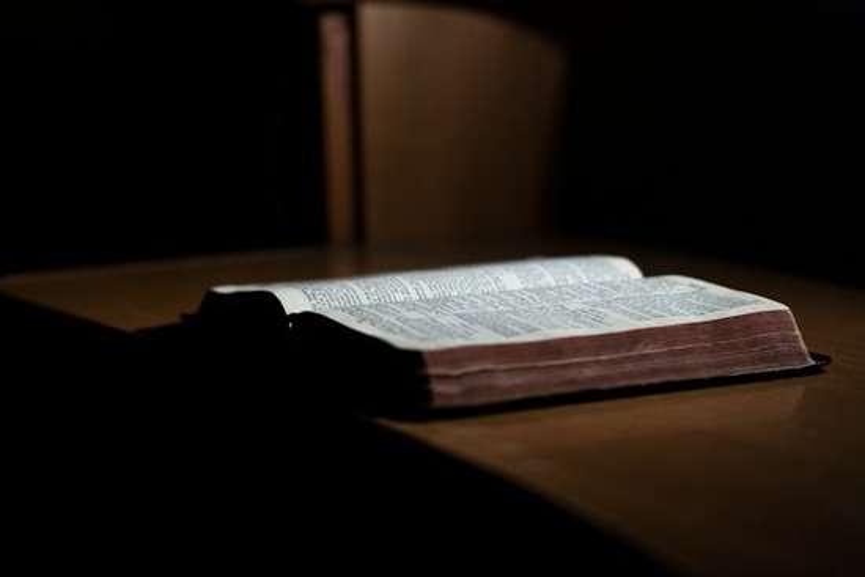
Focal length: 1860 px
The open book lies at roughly 84.6 cm from the camera.
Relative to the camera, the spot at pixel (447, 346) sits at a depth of 80.5 cm.
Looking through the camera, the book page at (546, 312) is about 88.4 cm away.
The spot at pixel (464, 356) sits 80.7 cm from the camera.
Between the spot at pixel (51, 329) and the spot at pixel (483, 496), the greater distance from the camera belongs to the spot at pixel (51, 329).
